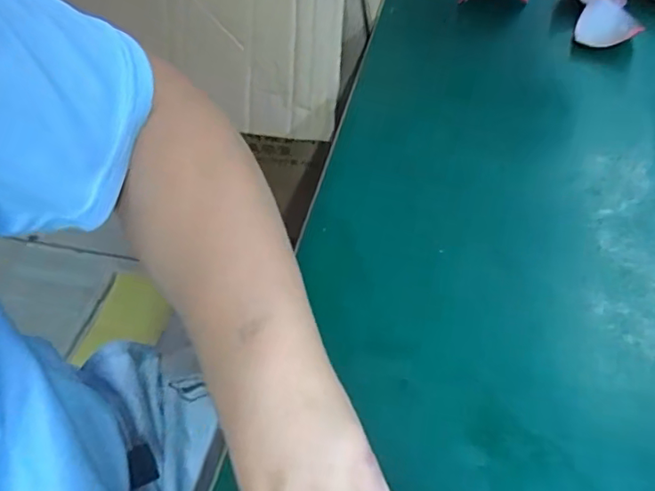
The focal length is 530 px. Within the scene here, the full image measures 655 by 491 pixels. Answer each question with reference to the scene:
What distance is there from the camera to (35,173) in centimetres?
25.4

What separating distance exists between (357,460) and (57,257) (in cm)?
115.9

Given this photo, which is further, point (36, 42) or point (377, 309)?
point (377, 309)

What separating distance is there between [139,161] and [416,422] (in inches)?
8.18

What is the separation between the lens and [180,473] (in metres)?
0.42

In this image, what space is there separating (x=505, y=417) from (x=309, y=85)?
0.32 meters

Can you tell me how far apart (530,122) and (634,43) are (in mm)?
120

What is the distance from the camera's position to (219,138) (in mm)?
301

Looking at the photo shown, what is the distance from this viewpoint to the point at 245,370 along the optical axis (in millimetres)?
256

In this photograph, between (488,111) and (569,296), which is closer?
(569,296)

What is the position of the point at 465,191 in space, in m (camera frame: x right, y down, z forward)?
(0.107, -0.041, 0.394)

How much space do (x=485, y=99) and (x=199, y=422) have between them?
359mm

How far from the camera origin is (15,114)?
0.24 metres

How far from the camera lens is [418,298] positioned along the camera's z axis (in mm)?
342

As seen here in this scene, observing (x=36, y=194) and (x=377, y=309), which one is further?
(x=377, y=309)

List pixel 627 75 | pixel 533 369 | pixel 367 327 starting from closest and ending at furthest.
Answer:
1. pixel 533 369
2. pixel 367 327
3. pixel 627 75

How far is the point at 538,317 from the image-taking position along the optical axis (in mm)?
319

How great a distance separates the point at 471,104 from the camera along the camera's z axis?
447 mm

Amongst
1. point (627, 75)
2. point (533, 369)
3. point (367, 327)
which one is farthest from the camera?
point (627, 75)

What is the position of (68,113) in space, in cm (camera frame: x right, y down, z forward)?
(-11.8, -6.2, 25.5)

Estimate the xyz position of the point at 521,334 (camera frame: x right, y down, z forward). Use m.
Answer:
(0.118, 0.054, 0.315)

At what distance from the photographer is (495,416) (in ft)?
0.98

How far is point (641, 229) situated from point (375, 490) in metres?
0.25
